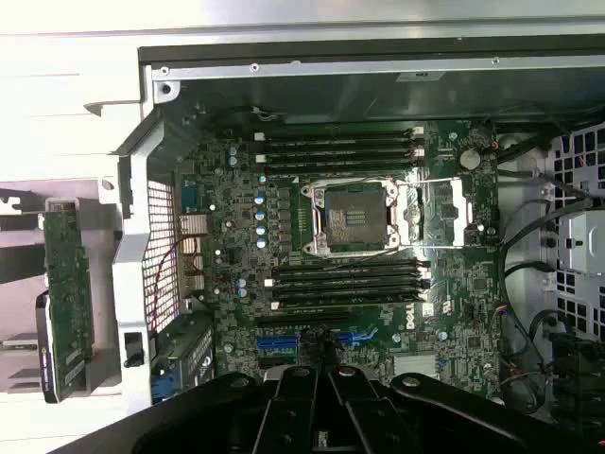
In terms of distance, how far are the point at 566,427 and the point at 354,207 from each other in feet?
0.88

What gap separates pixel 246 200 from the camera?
35.5 centimetres

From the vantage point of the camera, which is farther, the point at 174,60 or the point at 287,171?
the point at 287,171

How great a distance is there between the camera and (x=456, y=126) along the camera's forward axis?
0.36m

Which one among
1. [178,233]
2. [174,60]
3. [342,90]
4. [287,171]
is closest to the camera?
[174,60]

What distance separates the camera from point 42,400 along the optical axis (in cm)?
37.6

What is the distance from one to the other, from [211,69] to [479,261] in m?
0.30

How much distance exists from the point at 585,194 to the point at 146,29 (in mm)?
444

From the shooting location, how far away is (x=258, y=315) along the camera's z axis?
360 millimetres

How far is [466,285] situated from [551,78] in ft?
0.65

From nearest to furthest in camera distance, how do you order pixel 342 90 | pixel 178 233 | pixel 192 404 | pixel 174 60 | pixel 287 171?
pixel 192 404, pixel 174 60, pixel 342 90, pixel 178 233, pixel 287 171

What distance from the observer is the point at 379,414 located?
0.273 feet

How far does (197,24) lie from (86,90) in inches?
8.11

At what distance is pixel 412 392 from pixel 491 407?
0.74 inches

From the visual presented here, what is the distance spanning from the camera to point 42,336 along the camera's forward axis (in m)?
0.29

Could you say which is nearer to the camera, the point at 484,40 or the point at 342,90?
the point at 484,40

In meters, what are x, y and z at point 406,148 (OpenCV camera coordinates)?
(0.100, -0.079, 0.354)

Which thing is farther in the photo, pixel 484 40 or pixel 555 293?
pixel 555 293

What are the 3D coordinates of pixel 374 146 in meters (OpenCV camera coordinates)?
(0.070, -0.081, 0.355)

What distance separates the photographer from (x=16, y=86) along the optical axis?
1.199 feet

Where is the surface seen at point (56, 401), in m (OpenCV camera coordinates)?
(-0.200, 0.138, 0.299)

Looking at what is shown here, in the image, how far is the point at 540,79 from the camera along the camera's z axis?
9.51 inches

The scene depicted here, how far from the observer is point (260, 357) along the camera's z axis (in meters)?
0.36
